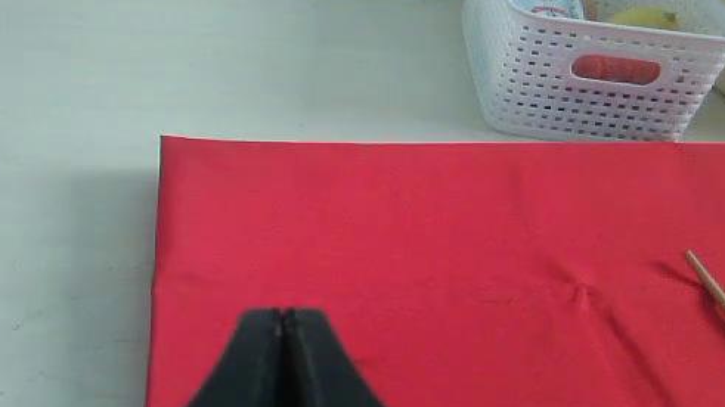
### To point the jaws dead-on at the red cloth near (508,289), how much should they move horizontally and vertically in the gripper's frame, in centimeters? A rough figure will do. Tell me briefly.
Move 11 cm right and 11 cm down.

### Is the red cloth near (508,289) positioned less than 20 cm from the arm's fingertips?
No

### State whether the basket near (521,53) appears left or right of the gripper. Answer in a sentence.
Compared with the jaws, the basket near (521,53) is off to the right.

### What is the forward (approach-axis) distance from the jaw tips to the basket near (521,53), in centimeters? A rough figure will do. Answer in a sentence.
The forward distance from the fingertips along the tool axis to the basket near (521,53) is 35 cm.

